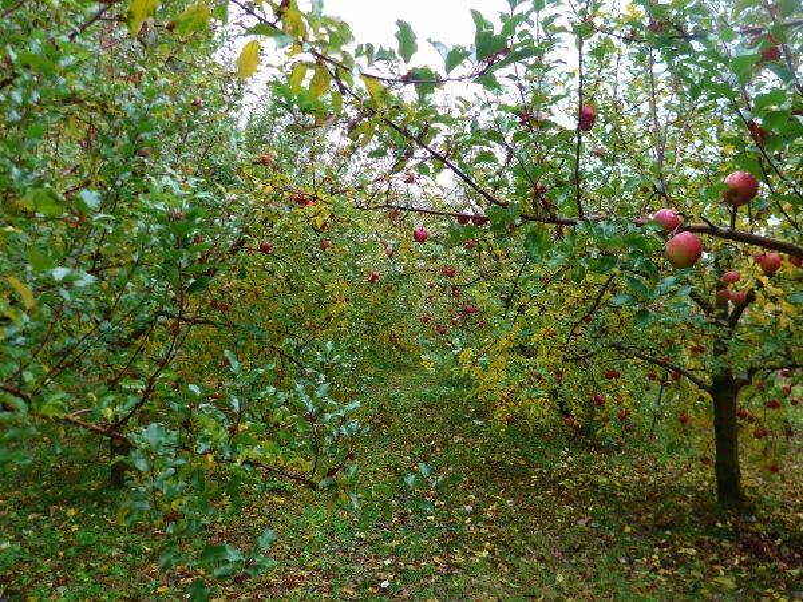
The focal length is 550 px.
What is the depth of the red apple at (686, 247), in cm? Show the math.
Edges: (664, 249), (703, 249)
Actual span ~ 14.0 cm
Span in the image = 703 - 664 = 39 px
Depth = focal length * actual span / span in the image = 550 * 14.0 / 39 = 197.4 cm
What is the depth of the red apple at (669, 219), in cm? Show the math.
Edges: (659, 209), (676, 230)
Actual span ~ 10.0 cm
Span in the image = sqrt((676 - 659)**2 + (230 - 209)**2) = 27 px
Depth = focal length * actual span / span in the image = 550 * 10.0 / 27 = 203.7 cm
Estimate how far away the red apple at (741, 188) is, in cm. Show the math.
Edges: (738, 170), (738, 207)
Actual span ~ 13.7 cm
Span in the image = 207 - 170 = 37 px
Depth = focal length * actual span / span in the image = 550 * 13.7 / 37 = 203.6 cm
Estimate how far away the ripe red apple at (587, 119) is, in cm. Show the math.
Edges: (590, 103), (585, 131)
Actual span ~ 15.8 cm
Span in the image = sqrt((590 - 585)**2 + (131 - 103)**2) = 28 px
Depth = focal length * actual span / span in the image = 550 * 15.8 / 28 = 310.4 cm
